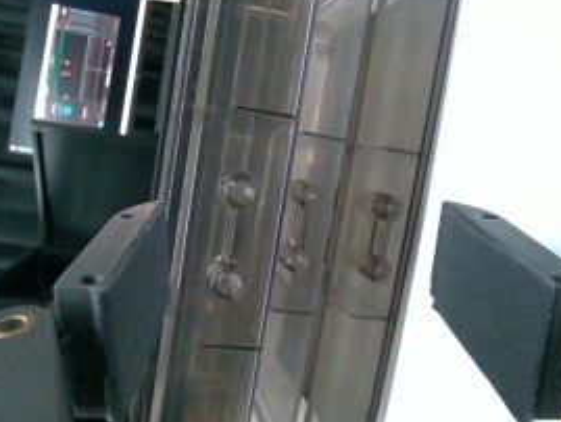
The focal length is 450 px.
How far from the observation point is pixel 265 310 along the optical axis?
176 millimetres

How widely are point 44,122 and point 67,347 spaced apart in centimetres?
147.1

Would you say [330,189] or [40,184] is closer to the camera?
[330,189]

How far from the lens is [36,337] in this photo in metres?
0.062

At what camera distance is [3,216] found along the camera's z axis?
5.687 feet

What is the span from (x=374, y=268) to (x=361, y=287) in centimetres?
1.1

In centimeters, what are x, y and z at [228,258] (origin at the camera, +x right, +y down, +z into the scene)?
(-2.0, 1.8, 17.2)

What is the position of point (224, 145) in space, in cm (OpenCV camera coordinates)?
(-2.1, -2.5, 16.8)

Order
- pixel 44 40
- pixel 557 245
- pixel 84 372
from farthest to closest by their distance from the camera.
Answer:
pixel 44 40, pixel 557 245, pixel 84 372

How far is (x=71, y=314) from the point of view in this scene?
0.068 metres

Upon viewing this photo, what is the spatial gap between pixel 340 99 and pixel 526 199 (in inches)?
2.96

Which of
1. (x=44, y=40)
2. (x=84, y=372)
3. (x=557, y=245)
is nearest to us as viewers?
(x=84, y=372)

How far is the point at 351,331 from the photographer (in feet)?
0.636

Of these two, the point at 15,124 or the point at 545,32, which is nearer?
the point at 545,32

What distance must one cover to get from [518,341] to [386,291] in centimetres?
11.7

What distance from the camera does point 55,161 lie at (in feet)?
4.588

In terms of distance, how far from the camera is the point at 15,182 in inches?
68.00

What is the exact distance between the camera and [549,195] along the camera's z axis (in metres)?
0.138

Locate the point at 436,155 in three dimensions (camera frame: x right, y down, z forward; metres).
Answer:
(0.065, -0.023, 0.192)

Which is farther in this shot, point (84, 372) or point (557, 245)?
point (557, 245)

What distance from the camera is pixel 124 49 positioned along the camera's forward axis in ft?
4.749

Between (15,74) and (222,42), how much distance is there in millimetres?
1870

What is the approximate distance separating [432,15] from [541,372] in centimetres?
15.2
